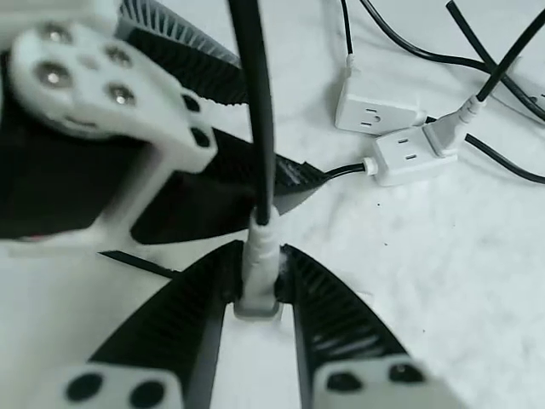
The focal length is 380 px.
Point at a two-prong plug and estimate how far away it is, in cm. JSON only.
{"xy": [255, 294], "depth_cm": 12.5}
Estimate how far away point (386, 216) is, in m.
0.24
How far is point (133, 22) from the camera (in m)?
0.11
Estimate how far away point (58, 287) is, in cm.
21.4
